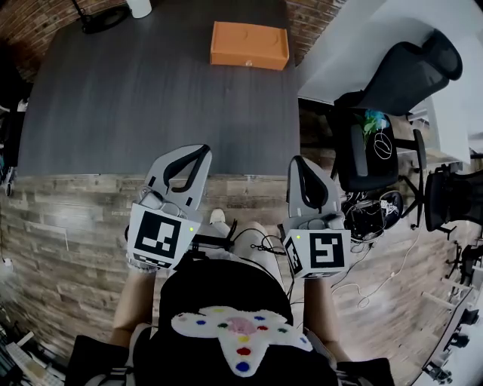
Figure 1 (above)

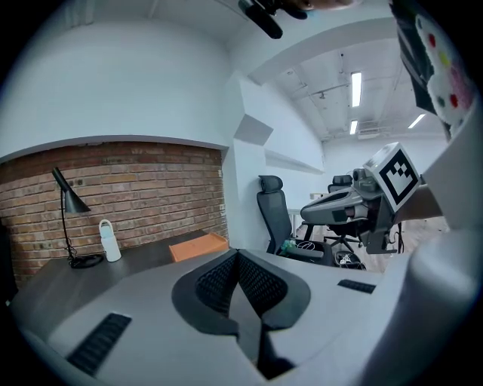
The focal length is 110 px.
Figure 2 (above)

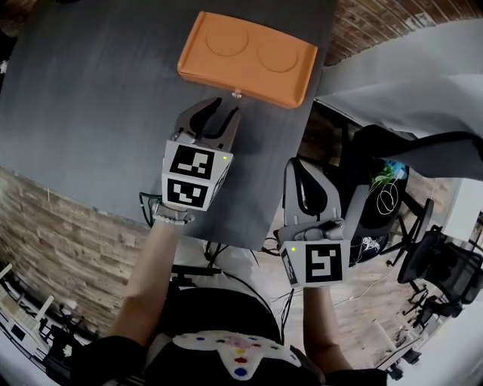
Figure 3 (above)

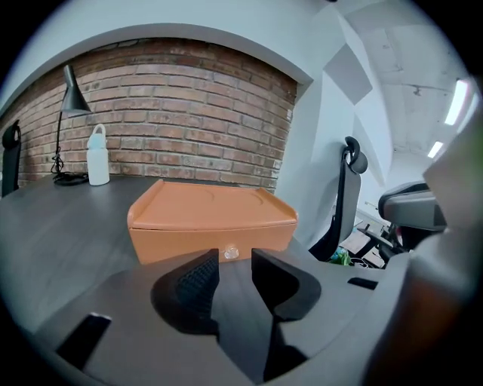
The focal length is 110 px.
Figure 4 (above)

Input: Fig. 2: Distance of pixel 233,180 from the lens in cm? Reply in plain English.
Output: Pixel 233,180 appears at a camera distance of 96.0 centimeters.
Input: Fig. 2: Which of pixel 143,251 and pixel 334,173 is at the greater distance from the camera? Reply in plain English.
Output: Depth comparison of pixel 143,251 and pixel 334,173: the farther is pixel 334,173.
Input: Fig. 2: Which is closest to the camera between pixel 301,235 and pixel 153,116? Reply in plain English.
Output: Between pixel 153,116 and pixel 301,235, the nearer to the camera turns out to be pixel 153,116.
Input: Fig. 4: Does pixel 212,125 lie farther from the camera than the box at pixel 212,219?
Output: Yes.
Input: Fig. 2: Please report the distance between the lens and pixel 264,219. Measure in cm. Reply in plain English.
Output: The camera sees pixel 264,219 at a depth of 88.2 centimeters.
